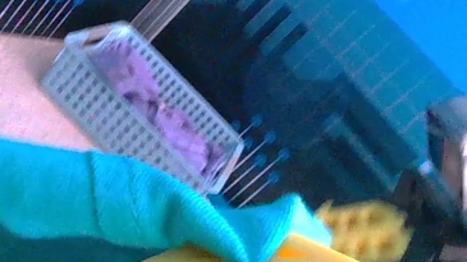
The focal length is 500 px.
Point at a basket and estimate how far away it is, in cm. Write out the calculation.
Pixel: (74, 83)
Edges: (66, 37), (219, 189)
Size in pixels = sqrt((219 - 66)^2 + (189 - 37)^2) = 216 px
Physical size: about 29.3 cm
Distance from the camera = focal length * physical size / size in pixels = 500 * 29.3 / 216 = 67.8 cm
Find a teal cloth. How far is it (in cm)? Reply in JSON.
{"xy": [49, 211], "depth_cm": 8.6}
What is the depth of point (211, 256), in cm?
7.7
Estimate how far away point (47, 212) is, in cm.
8.6
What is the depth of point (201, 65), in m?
0.896
